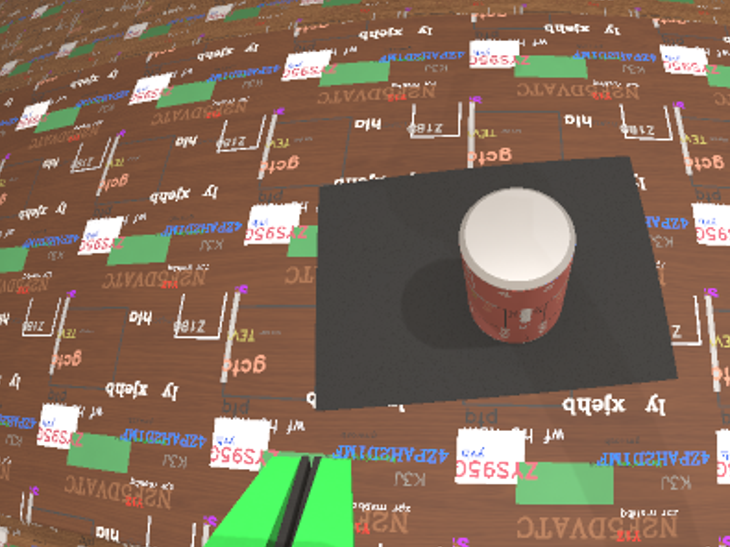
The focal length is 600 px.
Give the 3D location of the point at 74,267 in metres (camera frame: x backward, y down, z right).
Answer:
(-0.584, -0.013, -0.304)

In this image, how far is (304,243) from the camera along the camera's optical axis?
0.53 metres

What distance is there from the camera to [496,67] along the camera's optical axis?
572mm

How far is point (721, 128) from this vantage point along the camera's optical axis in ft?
1.61

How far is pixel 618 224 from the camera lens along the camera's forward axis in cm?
47.2

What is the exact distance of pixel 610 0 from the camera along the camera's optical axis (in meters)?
1.53

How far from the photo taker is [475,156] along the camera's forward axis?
53.0 centimetres

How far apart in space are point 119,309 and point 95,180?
0.18 meters

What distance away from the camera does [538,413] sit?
42.2cm

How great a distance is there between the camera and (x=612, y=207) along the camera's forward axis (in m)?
0.48

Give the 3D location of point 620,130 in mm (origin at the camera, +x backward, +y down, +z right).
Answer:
(-512, -137, 231)
